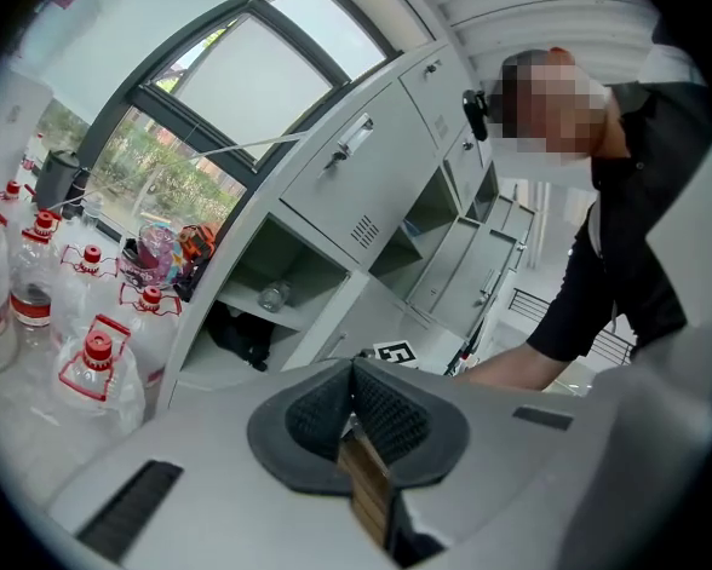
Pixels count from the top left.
1. How far does the spot at pixel 408,254 lie from the point of view of this shot?
(A) 53.4 inches
(B) 17.3 inches
(C) 30.3 inches
(C) 30.3 inches
2. camera-to-spot at pixel 394,328 minus camera-to-spot at pixel 348,125?
(A) 7.1 inches
(B) 14.8 inches
(B) 14.8 inches
3. depth check: the spot at pixel 323,287 vs the spot at pixel 360,234, which is farther
(A) the spot at pixel 323,287
(B) the spot at pixel 360,234
(A) the spot at pixel 323,287
4. How far is the spot at pixel 242,375 from me, looking through this camera?
(A) 18.5 inches
(B) 9.9 inches
(A) 18.5 inches
5. Along the viewing direction, how far away is the spot at pixel 187,270?
(A) 24.6 inches
(B) 11.8 inches
(C) 107.7 inches
(D) 51.5 inches
(A) 24.6 inches
6. how far the spot at pixel 408,254 from the spot at pixel 242,375
(A) 9.6 inches
(B) 30.0 inches
(C) 20.5 inches
(D) 14.1 inches
(B) 30.0 inches
